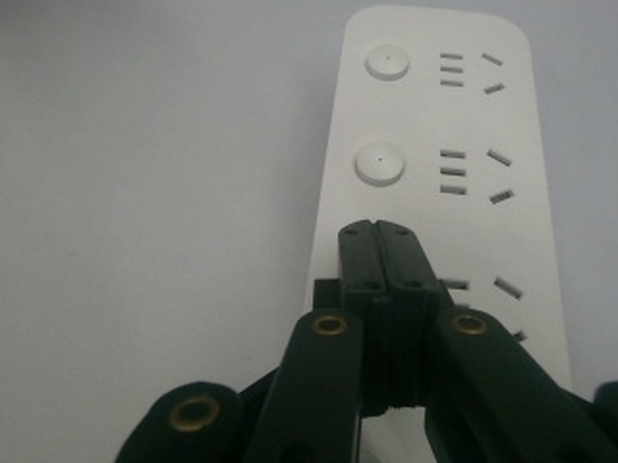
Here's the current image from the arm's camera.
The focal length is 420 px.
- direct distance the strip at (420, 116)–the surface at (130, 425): 5.1 inches
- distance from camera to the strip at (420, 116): 5.3 inches
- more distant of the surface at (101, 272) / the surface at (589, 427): The surface at (101, 272)
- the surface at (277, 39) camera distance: 7.7 inches
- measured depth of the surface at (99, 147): 6.7 inches
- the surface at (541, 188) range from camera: 4.8 inches
